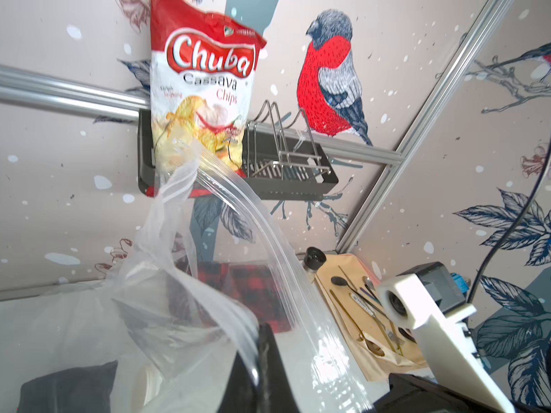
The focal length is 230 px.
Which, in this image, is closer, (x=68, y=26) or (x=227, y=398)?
(x=227, y=398)

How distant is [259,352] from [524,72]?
2.887ft

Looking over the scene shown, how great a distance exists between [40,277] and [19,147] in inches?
11.49

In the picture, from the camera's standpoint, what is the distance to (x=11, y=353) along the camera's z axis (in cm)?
37.0

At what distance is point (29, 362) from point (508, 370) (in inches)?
41.64

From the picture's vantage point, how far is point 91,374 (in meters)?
0.388

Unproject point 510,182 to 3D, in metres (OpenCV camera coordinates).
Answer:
(0.581, -0.056, 0.634)

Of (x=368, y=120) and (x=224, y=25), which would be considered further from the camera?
(x=368, y=120)

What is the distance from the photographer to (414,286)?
17.1 centimetres

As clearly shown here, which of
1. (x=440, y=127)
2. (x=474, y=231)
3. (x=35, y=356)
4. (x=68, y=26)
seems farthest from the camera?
(x=440, y=127)

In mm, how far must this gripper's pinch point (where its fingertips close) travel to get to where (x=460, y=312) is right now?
155

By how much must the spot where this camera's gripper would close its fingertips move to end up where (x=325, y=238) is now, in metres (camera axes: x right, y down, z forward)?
(0.210, 0.074, 0.890)

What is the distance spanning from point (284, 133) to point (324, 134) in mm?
187

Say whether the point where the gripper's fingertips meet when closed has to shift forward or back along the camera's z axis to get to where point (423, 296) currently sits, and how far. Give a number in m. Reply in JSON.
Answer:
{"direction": "forward", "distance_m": 0.073}

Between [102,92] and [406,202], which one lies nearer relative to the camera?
[102,92]

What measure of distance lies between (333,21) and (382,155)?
1.306ft

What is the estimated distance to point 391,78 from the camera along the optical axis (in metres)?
0.656

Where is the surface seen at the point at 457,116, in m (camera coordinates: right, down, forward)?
(0.523, -0.245, 0.719)

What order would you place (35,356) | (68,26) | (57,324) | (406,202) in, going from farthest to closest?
(406,202) → (57,324) → (35,356) → (68,26)

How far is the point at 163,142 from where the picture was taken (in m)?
0.332

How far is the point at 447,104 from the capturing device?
0.738 meters

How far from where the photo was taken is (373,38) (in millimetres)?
564

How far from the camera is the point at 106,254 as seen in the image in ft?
1.730

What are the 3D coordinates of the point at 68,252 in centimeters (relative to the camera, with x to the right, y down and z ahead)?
(-46.5, 9.6, 47.7)

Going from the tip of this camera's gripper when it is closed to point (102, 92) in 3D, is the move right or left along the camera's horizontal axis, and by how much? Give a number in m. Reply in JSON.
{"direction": "left", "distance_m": 0.260}

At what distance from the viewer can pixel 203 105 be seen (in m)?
0.325

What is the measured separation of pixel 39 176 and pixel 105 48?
0.245m
